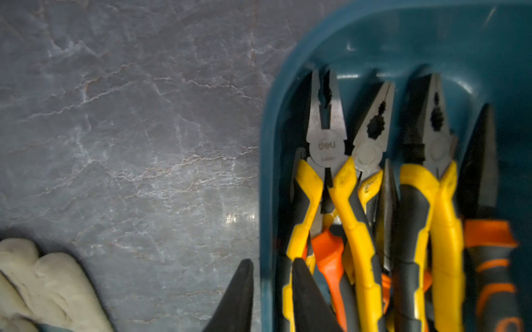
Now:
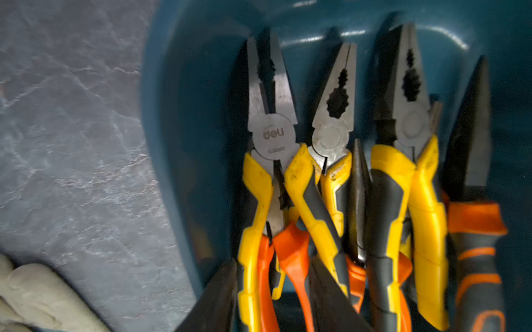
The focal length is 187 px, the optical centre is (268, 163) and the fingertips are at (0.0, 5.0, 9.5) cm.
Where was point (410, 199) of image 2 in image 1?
[434, 212]
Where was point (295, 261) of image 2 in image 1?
[332, 261]
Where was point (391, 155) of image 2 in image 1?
[420, 172]
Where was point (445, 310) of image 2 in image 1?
[463, 324]
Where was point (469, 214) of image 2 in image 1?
[484, 229]
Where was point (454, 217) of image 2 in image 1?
[470, 232]
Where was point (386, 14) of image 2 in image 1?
[417, 65]
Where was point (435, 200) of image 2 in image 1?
[454, 216]
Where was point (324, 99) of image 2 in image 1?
[365, 123]
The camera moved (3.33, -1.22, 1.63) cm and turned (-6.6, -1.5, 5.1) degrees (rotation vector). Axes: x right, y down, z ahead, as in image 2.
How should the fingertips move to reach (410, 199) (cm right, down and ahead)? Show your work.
In image 1: (434, 212)
Lens distortion: small
With the camera's turn undone = (434, 212) rotated by (6.6, 1.5, -5.1) degrees = (442, 175)
Shift in x = 442 - 410 = 32 px
Pixels from centre = 442 - 268 = 174 px
Depth = (focal length × move right - pixels from centre × move ahead) / shift = (187 × 3.33 - 174 × 1.63) / 32 = (622.71 - 283.62) / 32 = 339.09 / 32 = 10.6 cm
Right of the camera = (x - centre x) × depth / focal length = (410 - 268) × 10.6 / 187 = 8.0 cm
Down from the camera = (y - centre y) × depth / focal length = (199 - 163) × 10.6 / 187 = 2.0 cm
Offset = (right, down, depth) - fingertips = (8.0, 2.0, 10.6) - (0.0, 5.0, 9.5) = (8.0, -3.0, 1.1) cm
Would the fingertips close on that exact spot? no
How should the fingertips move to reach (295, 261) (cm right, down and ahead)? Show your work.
In image 1: (332, 261)
Lens distortion: small
With the camera's turn undone = (332, 261) rotated by (6.6, 1.5, -5.1) degrees = (341, 230)
Shift in x = 341 - 295 = 46 px
Pixels from centre = 341 - 268 = 73 px
Depth = (focal length × move right - pixels from centre × move ahead) / shift = (187 × 3.33 - 73 × 1.63) / 46 = (622.71 - 118.99) / 46 = 503.72 / 46 = 11.0 cm
Right of the camera ≈ 1.6 cm
Down from the camera ≈ 5.4 cm
Offset = (right, down, depth) - fingertips = (1.6, 5.4, 11.0) - (0.0, 5.0, 9.5) = (1.6, 0.4, 1.5) cm
Would the fingertips close on that exact spot? maybe
